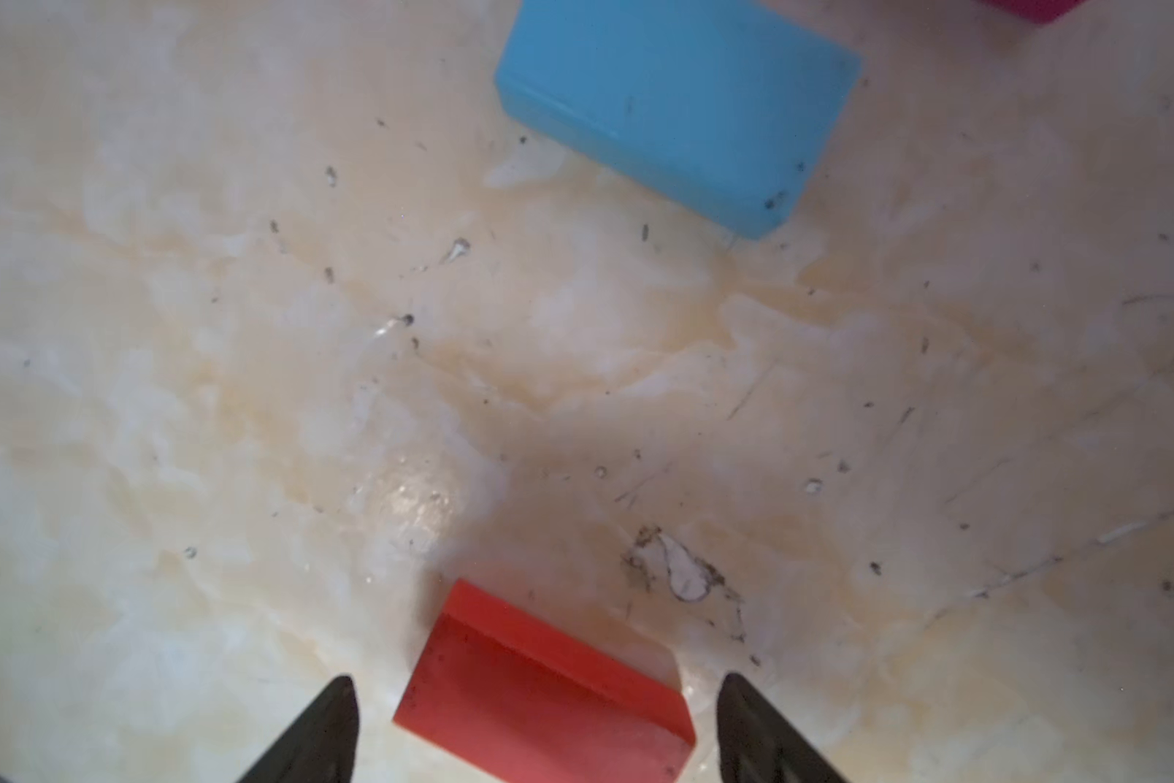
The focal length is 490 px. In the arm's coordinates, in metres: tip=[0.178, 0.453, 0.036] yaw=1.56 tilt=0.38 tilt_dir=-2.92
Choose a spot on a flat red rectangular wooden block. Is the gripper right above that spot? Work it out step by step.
Flat red rectangular wooden block: pixel (538, 722)
Going straight down, the gripper lands at: (535, 684)
Offset right in the picture ≈ 0.001 m
Offset up in the picture ≈ -0.008 m
Picture right, in the arm's axes = (cos(yaw), sin(yaw)) = (cos(1.56), sin(1.56)) = (0.011, 1.000)
Picture up, in the arm's axes = (-sin(yaw), cos(yaw)) = (-1.000, 0.011)
Move = offset right × picture right + offset up × picture up = 0.001 × (0.011, 1.000) + (-0.008) × (-1.000, 0.011) = (0.008, 0.001) m
Target = tip + move = (0.178, 0.453) + (0.008, 0.001) = (0.186, 0.454) m
Distance to move = √(0.008² + 0.001²) = 0.008 m
Lined up (within 0.02 m)? 0.008 < 0.02, so yes
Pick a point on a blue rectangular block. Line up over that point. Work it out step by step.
Blue rectangular block: pixel (674, 107)
Going straight down, the gripper lands at: (535, 684)
Offset right in the picture ≈ 0.024 m
Offset up in the picture ≈ 0.104 m
Picture right, in the arm's axes = (cos(yaw), sin(yaw)) = (cos(1.56), sin(1.56)) = (0.011, 1.000)
Picture up, in the arm's axes = (-sin(yaw), cos(yaw)) = (-1.000, 0.011)
Move = offset right × picture right + offset up × picture up = 0.024 × (0.011, 1.000) + 0.104 × (-1.000, 0.011) = (-0.104, 0.025) m
Target = tip + move = (0.178, 0.453) + (-0.104, 0.025) = (0.074, 0.478) m
Distance to move = √((-0.104)² + 0.025²) = 0.107 m
Lined up before the move (within 0.02 m)? 0.107 ≥ 0.02, so no
